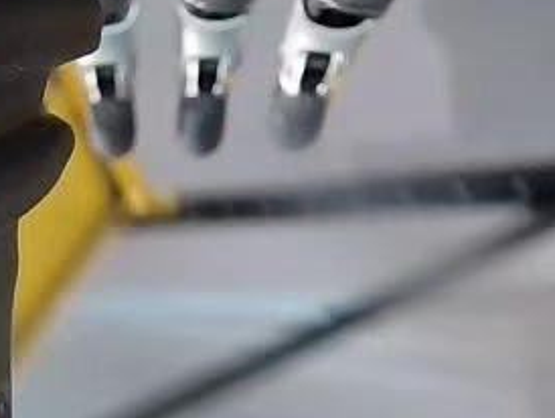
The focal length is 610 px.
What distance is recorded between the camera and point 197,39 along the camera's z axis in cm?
16.5

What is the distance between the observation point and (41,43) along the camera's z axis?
5.9cm

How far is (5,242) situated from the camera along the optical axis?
6.8 cm

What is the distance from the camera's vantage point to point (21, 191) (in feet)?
0.21

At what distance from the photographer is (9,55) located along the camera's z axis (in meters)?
0.06

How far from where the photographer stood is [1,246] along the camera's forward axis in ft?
0.22
